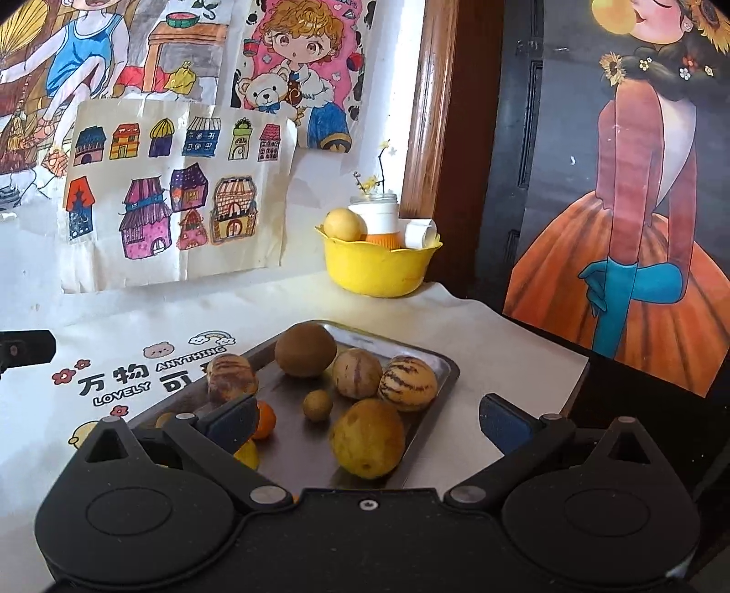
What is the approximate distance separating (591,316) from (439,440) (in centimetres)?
60.0

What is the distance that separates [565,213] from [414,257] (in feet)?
1.346

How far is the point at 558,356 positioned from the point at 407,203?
0.402 meters

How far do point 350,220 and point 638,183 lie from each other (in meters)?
0.615

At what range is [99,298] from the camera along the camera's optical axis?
1.225 ft

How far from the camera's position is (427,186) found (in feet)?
2.005

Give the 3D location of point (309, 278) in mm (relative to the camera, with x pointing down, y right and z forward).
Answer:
(-67, -110, 624)

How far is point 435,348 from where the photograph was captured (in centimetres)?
43.7

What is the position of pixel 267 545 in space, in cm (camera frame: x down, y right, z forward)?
(3.6, -1.6, 4.3)

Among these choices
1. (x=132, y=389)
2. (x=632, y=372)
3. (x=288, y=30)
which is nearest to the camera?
(x=132, y=389)

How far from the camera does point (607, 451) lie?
2.44 inches

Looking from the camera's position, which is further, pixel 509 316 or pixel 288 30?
pixel 509 316

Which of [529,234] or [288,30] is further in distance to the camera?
[529,234]

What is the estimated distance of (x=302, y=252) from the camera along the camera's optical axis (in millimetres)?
621

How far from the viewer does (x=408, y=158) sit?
2.034ft

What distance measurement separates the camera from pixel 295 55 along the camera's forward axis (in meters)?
0.440

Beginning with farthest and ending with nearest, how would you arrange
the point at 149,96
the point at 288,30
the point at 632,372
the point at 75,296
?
the point at 632,372 → the point at 288,30 → the point at 75,296 → the point at 149,96

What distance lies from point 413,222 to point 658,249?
1.789 feet

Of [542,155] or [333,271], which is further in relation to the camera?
[542,155]

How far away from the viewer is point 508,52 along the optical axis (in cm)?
59.2

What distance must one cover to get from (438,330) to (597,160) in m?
0.536

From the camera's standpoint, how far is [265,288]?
1.827ft

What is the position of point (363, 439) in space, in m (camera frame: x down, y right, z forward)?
(0.082, -0.003, 0.215)
